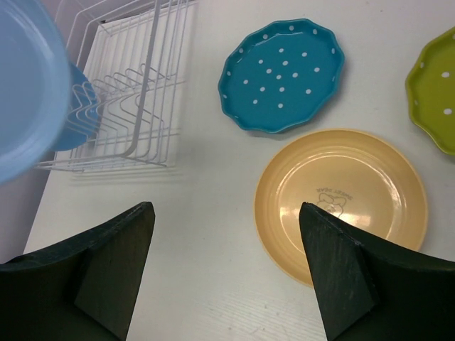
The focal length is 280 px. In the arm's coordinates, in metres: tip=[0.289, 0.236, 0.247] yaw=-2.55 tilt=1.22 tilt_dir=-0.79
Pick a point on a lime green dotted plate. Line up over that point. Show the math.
Lime green dotted plate: at (430, 81)
Where the gripper would land: (313, 239)
Gap right in the picture ≈ 0.160 m
Gap up in the picture ≈ 0.182 m
Picture right, in the arm's axes = (cos(yaw), sin(yaw)) = (cos(-2.55), sin(-2.55)) = (-0.830, -0.558)
Picture up, in the arm's axes = (-sin(yaw), cos(yaw)) = (0.558, -0.830)
Move = gap right × picture right + gap up × picture up = 0.160 × (-0.830, -0.558) + 0.182 × (0.558, -0.830) = (-0.031, -0.240) m
Target = tip + move = (0.289, 0.236) + (-0.031, -0.240) = (0.258, -0.004) m
Length of the move = √((-0.031)² + (-0.240)²) = 0.242 m
Already lined up (within 0.02 m)? 0.242 ≥ 0.02, so no
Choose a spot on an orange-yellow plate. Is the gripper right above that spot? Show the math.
Orange-yellow plate: at (348, 172)
Where the gripper would land: (313, 239)
Gap right in the picture ≈ 0.052 m
Gap up in the picture ≈ 0.082 m
Picture right, in the arm's axes = (cos(yaw), sin(yaw)) = (cos(-2.55), sin(-2.55)) = (-0.830, -0.558)
Picture up, in the arm's axes = (-sin(yaw), cos(yaw)) = (0.558, -0.830)
Move = gap right × picture right + gap up × picture up = 0.052 × (-0.830, -0.558) + 0.082 × (0.558, -0.830) = (0.003, -0.097) m
Target = tip + move = (0.289, 0.236) + (0.003, -0.097) = (0.292, 0.139) m
Length of the move = √(0.003² + (-0.097)²) = 0.097 m
Lined up (within 0.02 m)? 0.097 ≥ 0.02, so no
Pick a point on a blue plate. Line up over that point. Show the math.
Blue plate: at (280, 74)
Where the gripper would land: (313, 239)
Gap right in the picture ≈ -0.025 m
Gap up in the picture ≈ 0.252 m
Picture right, in the arm's axes = (cos(yaw), sin(yaw)) = (cos(-2.55), sin(-2.55)) = (-0.830, -0.558)
Picture up, in the arm's axes = (-sin(yaw), cos(yaw)) = (0.558, -0.830)
Move = gap right × picture right + gap up × picture up = -0.025 × (-0.830, -0.558) + 0.252 × (0.558, -0.830) = (0.161, -0.195) m
Target = tip + move = (0.289, 0.236) + (0.161, -0.195) = (0.450, 0.041) m
Length of the move = √(0.161² + (-0.195)²) = 0.253 m
Already lined up (within 0.02 m)? 0.253 ≥ 0.02, so no
